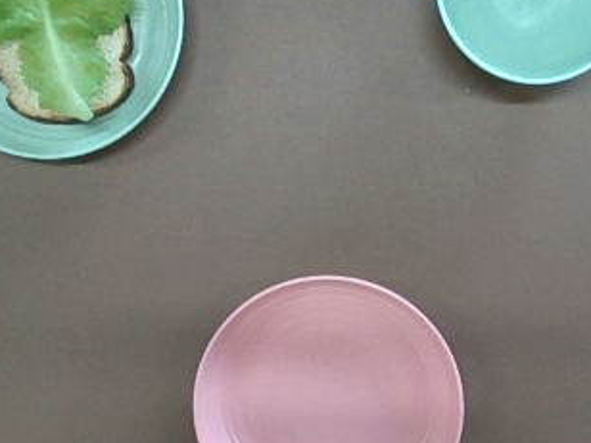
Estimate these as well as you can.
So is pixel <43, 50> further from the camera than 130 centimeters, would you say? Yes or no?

no

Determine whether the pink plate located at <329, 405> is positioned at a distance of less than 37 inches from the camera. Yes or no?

yes

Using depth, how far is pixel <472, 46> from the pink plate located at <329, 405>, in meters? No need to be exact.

0.28 meters

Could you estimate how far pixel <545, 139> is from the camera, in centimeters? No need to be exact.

53 centimeters

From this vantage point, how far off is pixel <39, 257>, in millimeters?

576 millimeters

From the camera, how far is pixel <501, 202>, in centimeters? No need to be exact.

54 centimeters

